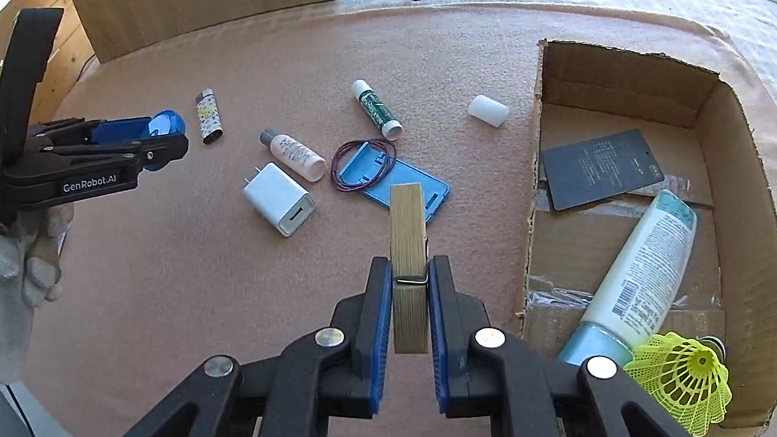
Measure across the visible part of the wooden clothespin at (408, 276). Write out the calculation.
Physical size ~ 5.8 cm
Edges: (405, 183), (412, 354)
Apparent size = sqrt((412 - 405)**2 + (354 - 183)**2) = 171 px
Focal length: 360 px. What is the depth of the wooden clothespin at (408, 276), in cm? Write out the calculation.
Distance = focal length * physical size / apparent size = 360 * 5.8 / 171 = 12.2 cm
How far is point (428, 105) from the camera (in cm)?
30.4
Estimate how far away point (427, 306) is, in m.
0.11
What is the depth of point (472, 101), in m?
0.30
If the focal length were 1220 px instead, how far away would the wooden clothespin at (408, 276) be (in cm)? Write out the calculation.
Distance = focal length * physical size / apparent size = 1220 * 5.8 / 171 = 41.4 cm
